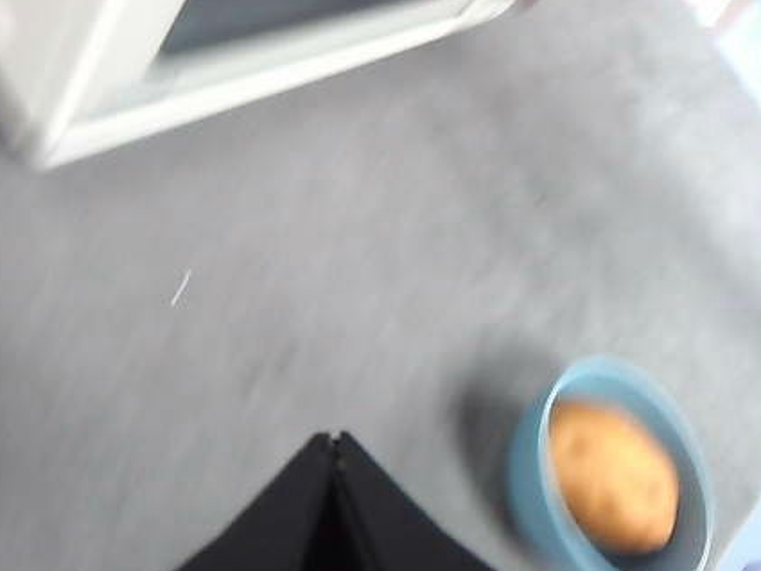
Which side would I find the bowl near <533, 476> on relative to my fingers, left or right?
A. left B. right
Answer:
B
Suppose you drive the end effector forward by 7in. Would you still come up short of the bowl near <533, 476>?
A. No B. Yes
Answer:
B
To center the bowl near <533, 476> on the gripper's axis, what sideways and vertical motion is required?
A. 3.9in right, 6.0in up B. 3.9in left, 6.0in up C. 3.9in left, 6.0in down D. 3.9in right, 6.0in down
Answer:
D
